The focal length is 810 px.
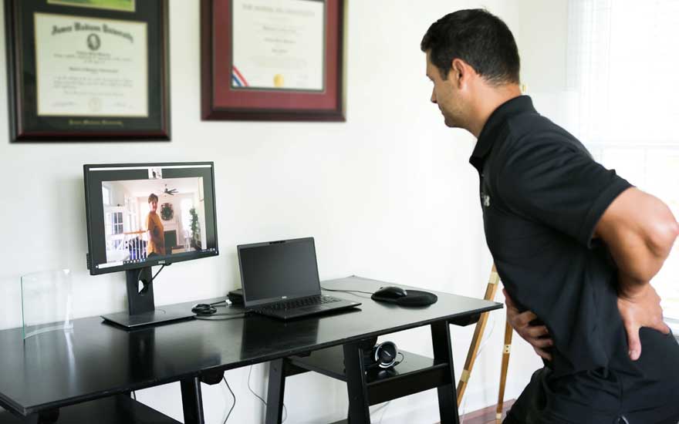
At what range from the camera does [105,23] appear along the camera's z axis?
255cm

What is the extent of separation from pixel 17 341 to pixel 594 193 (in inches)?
64.9

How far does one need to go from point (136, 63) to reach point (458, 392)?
1.97 m

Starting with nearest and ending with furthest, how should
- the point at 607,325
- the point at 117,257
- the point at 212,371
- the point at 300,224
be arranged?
the point at 607,325, the point at 212,371, the point at 117,257, the point at 300,224

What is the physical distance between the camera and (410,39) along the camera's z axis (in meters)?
3.42

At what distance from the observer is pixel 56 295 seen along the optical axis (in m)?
2.44

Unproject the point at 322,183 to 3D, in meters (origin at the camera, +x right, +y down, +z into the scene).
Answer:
(-0.07, -0.11, 3.20)

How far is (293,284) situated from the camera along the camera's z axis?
2838 mm

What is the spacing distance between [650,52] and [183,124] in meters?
2.03

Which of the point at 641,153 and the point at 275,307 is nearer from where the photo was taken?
the point at 275,307

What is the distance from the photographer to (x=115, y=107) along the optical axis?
2609mm

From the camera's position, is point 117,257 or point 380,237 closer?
point 117,257

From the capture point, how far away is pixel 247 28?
2.89 m

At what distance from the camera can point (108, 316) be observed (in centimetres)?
254

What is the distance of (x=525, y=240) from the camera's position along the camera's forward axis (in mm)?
1696

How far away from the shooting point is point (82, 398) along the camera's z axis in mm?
1787

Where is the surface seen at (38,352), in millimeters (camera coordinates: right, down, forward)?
(-814, 381, 2178)

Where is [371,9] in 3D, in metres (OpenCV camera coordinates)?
(0.13, -0.82, 3.27)

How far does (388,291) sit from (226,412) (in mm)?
770

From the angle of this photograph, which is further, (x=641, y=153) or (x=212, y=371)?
(x=641, y=153)

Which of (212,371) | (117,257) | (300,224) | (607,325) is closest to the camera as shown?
(607,325)

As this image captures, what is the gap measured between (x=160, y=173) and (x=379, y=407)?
152cm

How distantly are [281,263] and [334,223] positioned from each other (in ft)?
1.55
